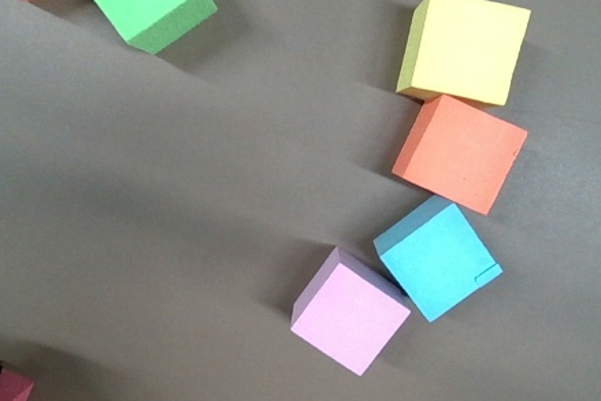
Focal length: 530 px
Stitching this image onto the right end of a panorama, would the light blue cube located at 437,257 sit nearer the stitch line than the far edge?
Answer:
No
Cropping steadily from the left border, which object starts losing pixels first: the orange cube located at 462,155 or the pink cube located at 349,311?
Answer:
The pink cube
After a horizontal flip of this frame, like a selfie preview, where would the orange cube located at 462,155 appear: right or left?
Answer:
Left
